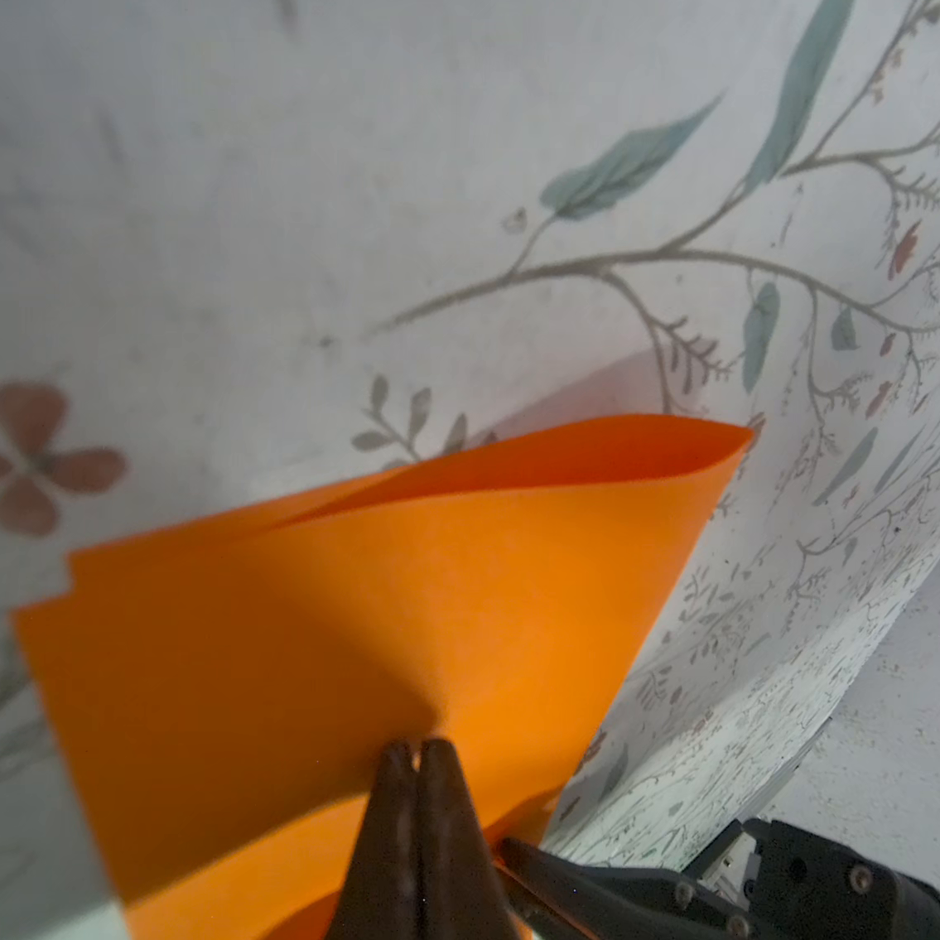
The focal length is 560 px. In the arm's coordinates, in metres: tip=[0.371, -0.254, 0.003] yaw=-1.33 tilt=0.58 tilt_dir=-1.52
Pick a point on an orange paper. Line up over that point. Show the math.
Orange paper: pixel (445, 595)
Where the gripper would land: (403, 752)
Offset right in the image: about 0.006 m
Offset up in the image: about 0.036 m
Image right, in the arm's axes = (cos(yaw), sin(yaw)) = (cos(-1.33), sin(-1.33)) = (0.238, -0.971)
Image up, in the arm's axes = (-sin(yaw), cos(yaw)) = (0.971, 0.238)
Move = offset right * image right + offset up * image up = 0.006 * (0.238, -0.971) + 0.036 * (0.971, 0.238) = (0.036, 0.003) m
New position = tip + move = (0.371, -0.254) + (0.036, 0.003) = (0.407, -0.251) m
Length of the move = sqrt(0.036^2 + 0.003^2) = 0.036 m
Lined up to begin with (within 0.02 m)? 0.036 >= 0.02, so no
